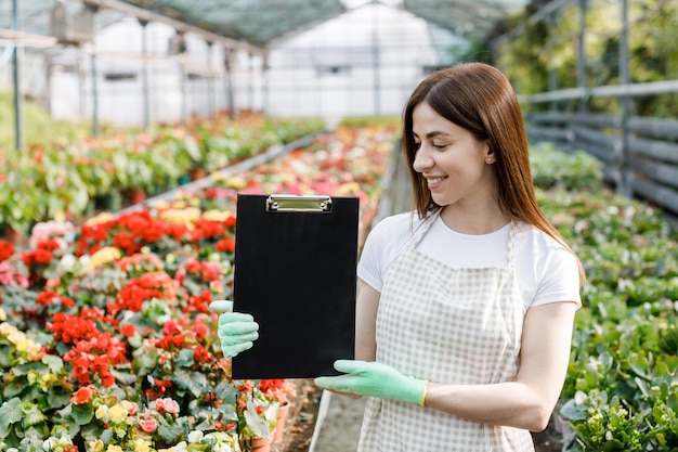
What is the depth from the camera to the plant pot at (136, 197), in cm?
729.3
